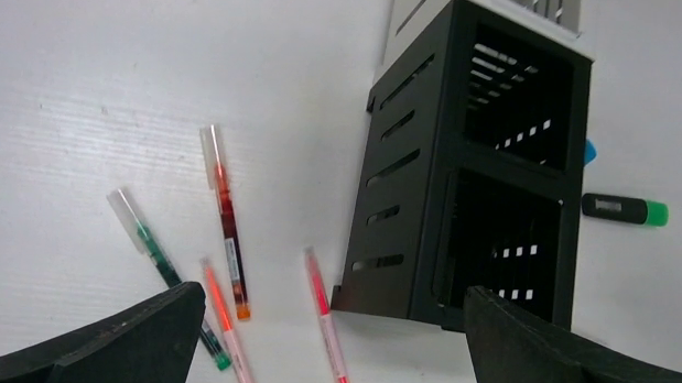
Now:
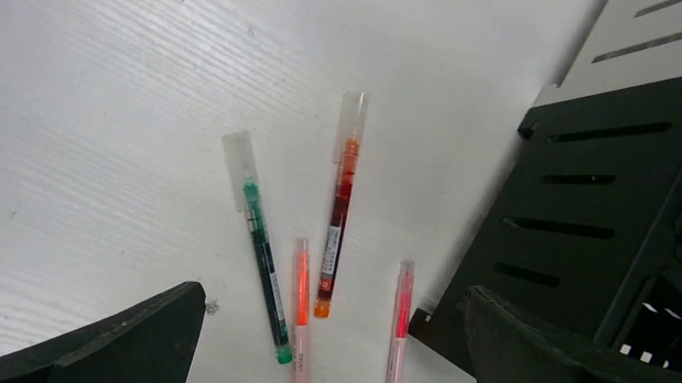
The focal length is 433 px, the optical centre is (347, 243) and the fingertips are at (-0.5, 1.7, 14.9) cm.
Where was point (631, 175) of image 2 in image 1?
[422, 103]
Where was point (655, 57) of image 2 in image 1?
[422, 12]
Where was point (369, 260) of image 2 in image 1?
[272, 258]
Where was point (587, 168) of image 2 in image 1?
[401, 114]
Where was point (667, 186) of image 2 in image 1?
[438, 100]
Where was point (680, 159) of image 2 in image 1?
[441, 76]
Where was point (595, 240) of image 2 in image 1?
[412, 162]
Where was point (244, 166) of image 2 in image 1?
[132, 214]
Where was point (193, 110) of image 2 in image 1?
[75, 186]
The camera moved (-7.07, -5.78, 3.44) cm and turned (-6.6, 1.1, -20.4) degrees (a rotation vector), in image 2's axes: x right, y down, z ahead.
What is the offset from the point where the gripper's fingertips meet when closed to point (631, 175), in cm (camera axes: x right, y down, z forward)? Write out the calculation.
Match in image 1: (422, 103)
Lens distortion: small
Corrected for the turn = (422, 103) rotated by (6.6, -1.1, 20.4) degrees = (471, 83)
Parallax in x = 471 − 631 = -160 px
Pixels from centre = 471 − 347 = 124 px
Depth = (focal length × move right − pixels from centre × move ahead) ÷ parallax = (433 × (-7.07) − 124 × 3.44) ÷ (-160) = (-3061.31 − 426.56) ÷ (-160) = -3487.87 ÷ (-160) = 21.8 cm
Right of the camera ≈ 14.6 cm
Down from the camera ≈ -3.5 cm
Offset = (right, down, depth) − fingertips = (14.6, -3.5, 21.8) − (-0.5, 1.7, 14.9) = (15.1, -5.2, 6.9) cm
Is that point where the fingertips would close? no
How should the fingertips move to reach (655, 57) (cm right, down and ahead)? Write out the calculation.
Match in image 1: (422, 12)
Lens distortion: small
Corrected for the turn = (422, 12) rotated by (6.6, -1.1, 20.4) degrees = (508, -11)
Parallax in x = 508 − 655 = -147 px
Pixels from centre = 508 − 347 = 161 px
Depth = (focal length × move right − pixels from centre × move ahead) ÷ parallax = (433 × (-7.07) − 161 × 3.44) ÷ (-147) = (-3061.31 − 553.84) ÷ (-147) = -3615.15 ÷ (-147) = 24.6 cm
Right of the camera ≈ 17.8 cm
Down from the camera ≈ -10.7 cm
Offset = (right, down, depth) − fingertips = (17.8, -10.7, 24.6) − (-0.5, 1.7, 14.9) = (18.3, -12.4, 9.7) cm
Is that point where the fingertips would close? no
